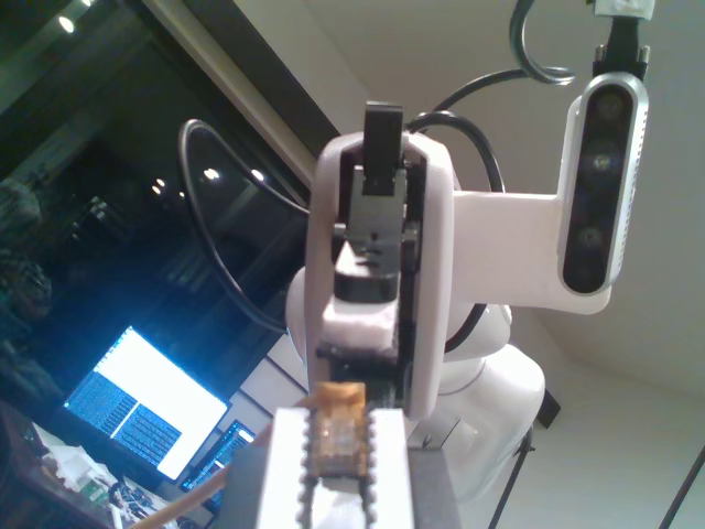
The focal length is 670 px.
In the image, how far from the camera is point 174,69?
2863 mm

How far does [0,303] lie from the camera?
2717mm

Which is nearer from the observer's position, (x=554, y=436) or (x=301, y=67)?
(x=301, y=67)

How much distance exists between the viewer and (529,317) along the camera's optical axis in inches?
125.03

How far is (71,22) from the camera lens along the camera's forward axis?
106.54 inches

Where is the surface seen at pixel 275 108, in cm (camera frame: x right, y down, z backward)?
(-30.9, -63.9, -267.2)

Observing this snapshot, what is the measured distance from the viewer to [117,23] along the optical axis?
2.745 meters

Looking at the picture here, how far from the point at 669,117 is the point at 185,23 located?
171.7 centimetres

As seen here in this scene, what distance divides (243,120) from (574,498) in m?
2.056

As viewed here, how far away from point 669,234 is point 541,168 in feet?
1.525

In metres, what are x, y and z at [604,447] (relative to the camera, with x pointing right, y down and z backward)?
(1.044, 0.743, -2.826)

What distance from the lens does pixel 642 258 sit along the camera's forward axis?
2.402 metres

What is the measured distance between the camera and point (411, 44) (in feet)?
7.377

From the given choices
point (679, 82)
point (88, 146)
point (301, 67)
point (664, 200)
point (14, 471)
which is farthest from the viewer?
point (88, 146)

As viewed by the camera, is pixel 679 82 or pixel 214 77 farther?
pixel 214 77

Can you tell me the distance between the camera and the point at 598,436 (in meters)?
2.882

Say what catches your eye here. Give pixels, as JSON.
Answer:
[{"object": "clear plug", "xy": [336, 439]}]

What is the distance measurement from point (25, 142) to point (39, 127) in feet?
0.264
